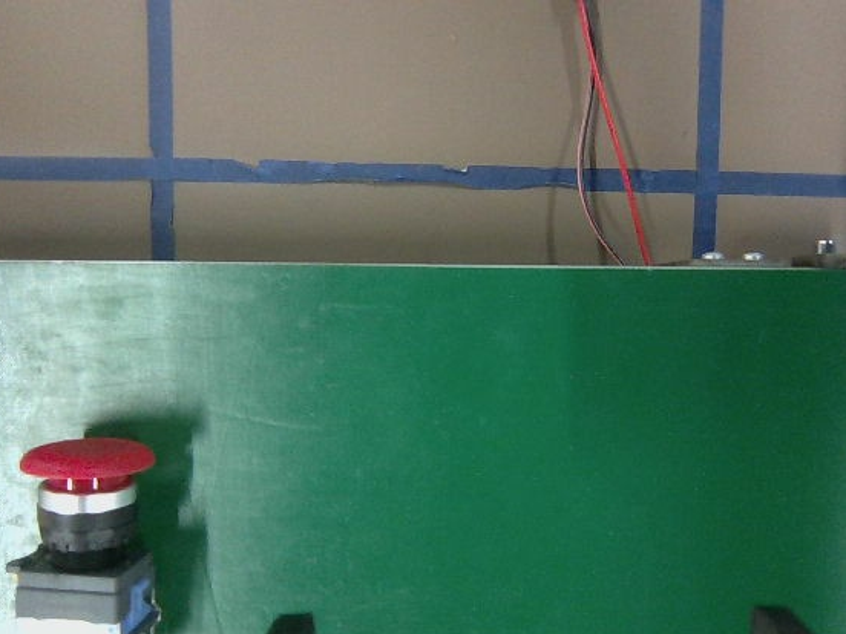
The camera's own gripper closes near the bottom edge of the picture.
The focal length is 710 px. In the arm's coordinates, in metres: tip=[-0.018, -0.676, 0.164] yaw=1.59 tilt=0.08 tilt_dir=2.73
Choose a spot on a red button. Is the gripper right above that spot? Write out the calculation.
Red button: at (81, 559)
Going straight down, the gripper lands at: (500, 519)
Error right in the image ≈ -0.138 m
Error up in the image ≈ -0.004 m
Image right, in the arm's axes = (cos(yaw), sin(yaw)) = (cos(1.59), sin(1.59)) = (-0.019, 1.000)
Image up, in the arm's axes = (-sin(yaw), cos(yaw)) = (-1.000, -0.019)
Move = error right * image right + error up * image up = -0.138 * (-0.019, 1.000) + (-0.004) * (-1.000, -0.019) = (0.007, -0.138) m
Goal = tip + move = (-0.018, -0.676) + (0.007, -0.138) = (-0.011, -0.814) m
Length of the move = sqrt(0.007^2 + (-0.138)^2) = 0.138 m
Lined up (within 0.02 m)? 0.138 >= 0.02, so no
